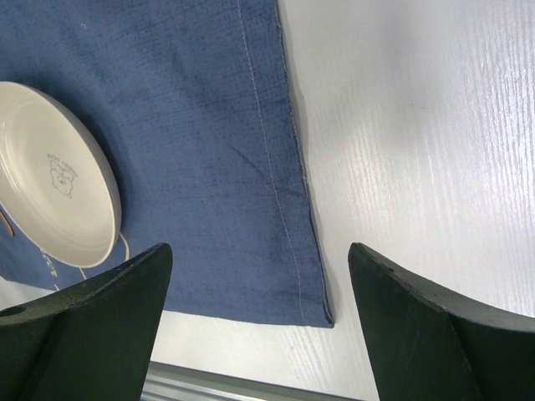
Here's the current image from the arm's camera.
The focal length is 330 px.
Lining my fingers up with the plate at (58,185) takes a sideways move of 22 cm left.
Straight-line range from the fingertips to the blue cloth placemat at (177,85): 16 cm.
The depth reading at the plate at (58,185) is 36 cm.
